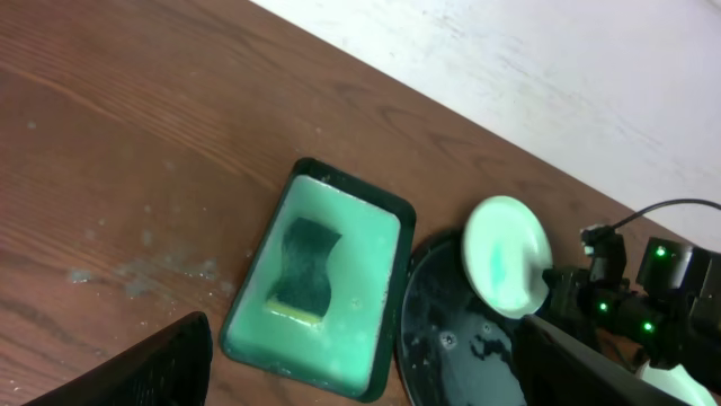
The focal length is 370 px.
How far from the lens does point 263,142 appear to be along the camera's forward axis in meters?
0.533

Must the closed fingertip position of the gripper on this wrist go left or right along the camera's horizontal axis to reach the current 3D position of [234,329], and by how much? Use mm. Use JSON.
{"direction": "left", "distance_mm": 139}

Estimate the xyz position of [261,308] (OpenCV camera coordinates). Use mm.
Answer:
(-116, 121, 420)

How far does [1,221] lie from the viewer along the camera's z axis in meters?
0.367

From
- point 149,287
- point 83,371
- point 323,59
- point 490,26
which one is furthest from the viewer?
point 323,59

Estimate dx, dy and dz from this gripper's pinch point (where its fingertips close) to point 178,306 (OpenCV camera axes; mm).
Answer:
(-198, 77, 297)

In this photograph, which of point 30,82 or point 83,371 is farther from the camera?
point 30,82

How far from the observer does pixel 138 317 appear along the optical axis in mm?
374

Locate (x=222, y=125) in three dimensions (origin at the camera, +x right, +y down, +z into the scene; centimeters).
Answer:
(-20.0, -11.1, 52.0)

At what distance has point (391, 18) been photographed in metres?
0.630

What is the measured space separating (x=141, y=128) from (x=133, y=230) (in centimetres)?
14.5

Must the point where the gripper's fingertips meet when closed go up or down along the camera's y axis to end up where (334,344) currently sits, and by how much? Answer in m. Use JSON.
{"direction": "down", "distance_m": 0.133}

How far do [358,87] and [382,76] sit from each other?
0.070 metres

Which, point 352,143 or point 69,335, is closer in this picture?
point 69,335

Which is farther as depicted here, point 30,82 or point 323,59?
point 323,59

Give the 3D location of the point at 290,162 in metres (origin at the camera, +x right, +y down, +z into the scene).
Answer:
(-0.106, -0.059, 0.534)

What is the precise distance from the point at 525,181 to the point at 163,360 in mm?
752

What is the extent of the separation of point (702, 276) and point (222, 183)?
55.1 cm

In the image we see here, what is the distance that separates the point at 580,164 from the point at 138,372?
2.841 ft

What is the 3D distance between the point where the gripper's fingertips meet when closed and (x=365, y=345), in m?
0.377

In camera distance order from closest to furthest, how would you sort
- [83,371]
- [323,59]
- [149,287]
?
1. [83,371]
2. [149,287]
3. [323,59]

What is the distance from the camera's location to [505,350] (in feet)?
1.704

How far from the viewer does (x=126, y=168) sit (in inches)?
17.31

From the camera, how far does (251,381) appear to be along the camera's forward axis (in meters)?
0.387

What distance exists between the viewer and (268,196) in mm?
495

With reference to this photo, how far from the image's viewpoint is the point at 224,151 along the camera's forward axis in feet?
1.645

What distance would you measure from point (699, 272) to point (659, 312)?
0.188ft
